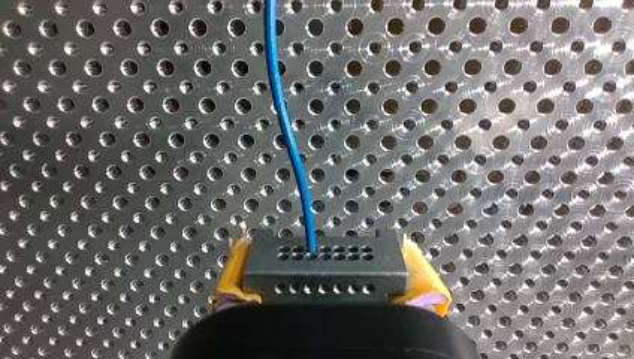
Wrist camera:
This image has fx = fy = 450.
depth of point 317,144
approx. 25.7 cm
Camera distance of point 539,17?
approx. 22.1 cm
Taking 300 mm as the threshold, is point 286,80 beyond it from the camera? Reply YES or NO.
NO
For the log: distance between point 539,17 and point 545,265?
approx. 14.4 cm
